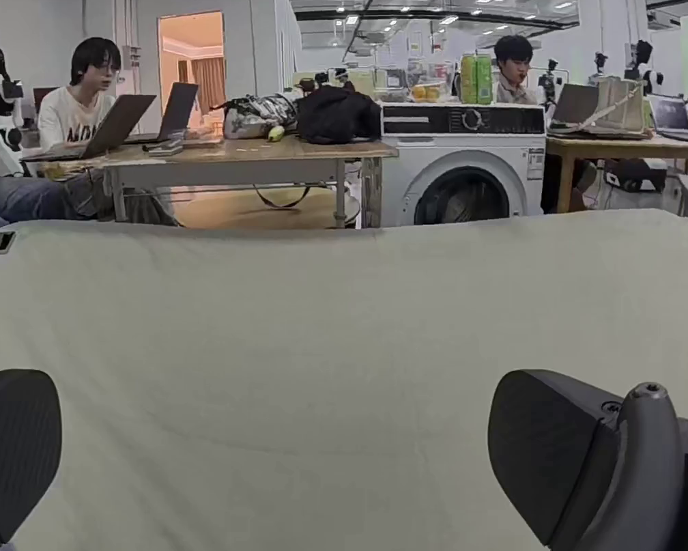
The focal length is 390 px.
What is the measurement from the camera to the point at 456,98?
121.2 centimetres

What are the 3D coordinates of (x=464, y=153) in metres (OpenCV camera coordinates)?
(0.392, -0.365, 1.165)

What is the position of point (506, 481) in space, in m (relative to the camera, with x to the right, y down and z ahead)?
(0.044, 0.056, 0.092)

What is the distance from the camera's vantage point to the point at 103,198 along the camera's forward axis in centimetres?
115.5

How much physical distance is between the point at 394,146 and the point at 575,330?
2.680 feet

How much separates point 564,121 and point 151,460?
1740mm

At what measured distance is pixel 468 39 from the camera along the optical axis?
667.9 centimetres

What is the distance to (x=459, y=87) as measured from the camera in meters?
1.146

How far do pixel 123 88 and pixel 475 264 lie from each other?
19.316 ft

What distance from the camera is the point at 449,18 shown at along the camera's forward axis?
254.45 inches

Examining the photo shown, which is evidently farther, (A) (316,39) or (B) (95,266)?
(A) (316,39)

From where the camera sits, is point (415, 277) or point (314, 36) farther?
point (314, 36)

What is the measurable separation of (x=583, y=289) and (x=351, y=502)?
51.3 cm

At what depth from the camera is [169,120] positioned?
1.166 m

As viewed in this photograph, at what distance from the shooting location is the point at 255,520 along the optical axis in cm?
26.0

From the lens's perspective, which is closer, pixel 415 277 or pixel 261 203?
pixel 415 277

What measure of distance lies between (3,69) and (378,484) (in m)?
3.810

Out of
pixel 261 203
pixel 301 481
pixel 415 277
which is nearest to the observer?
pixel 301 481

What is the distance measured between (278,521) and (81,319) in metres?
0.400

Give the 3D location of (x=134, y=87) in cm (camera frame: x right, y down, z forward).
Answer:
(-319.5, -282.6, 485.1)

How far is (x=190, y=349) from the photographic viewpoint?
450 mm

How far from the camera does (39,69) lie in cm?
346.1

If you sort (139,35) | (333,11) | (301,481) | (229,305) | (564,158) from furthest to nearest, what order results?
(333,11) → (139,35) → (564,158) → (229,305) → (301,481)
